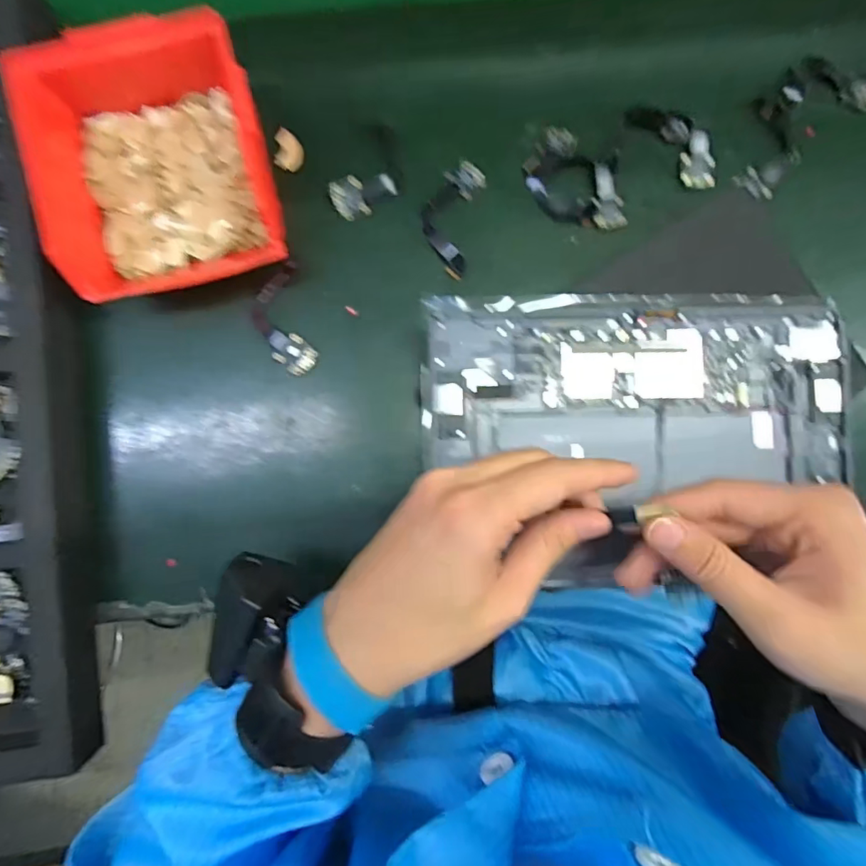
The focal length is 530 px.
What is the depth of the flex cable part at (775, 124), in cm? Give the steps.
Edges: (789, 68), (760, 200)
Real size ~ 9.1 cm
Size in pixels = sqrt((789 - 760)**2 + (200 - 68)**2) = 135 px
Distance = focal length * real size / size in pixels = 530 * 9.1 / 135 = 35.7 cm
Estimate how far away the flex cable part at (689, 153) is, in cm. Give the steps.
Edges: (636, 106), (712, 188)
Real size ~ 7.5 cm
Size in pixels = sqrt((712 - 636)**2 + (188 - 106)**2) = 112 px
Distance = focal length * real size / size in pixels = 530 * 7.5 / 112 = 35.5 cm
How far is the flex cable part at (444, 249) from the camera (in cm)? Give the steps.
Edges: (470, 161), (444, 270)
Real size ~ 7.4 cm
Size in pixels = sqrt((470 - 444)**2 + (270 - 161)**2) = 112 px
Distance = focal length * real size / size in pixels = 530 * 7.4 / 112 = 35.0 cm
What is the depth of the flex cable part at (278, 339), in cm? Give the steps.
Edges: (278, 268), (306, 374)
Real size ~ 7.1 cm
Size in pixels = sqrt((306 - 278)**2 + (374 - 268)**2) = 110 px
Distance = focal length * real size / size in pixels = 530 * 7.1 / 110 = 34.2 cm
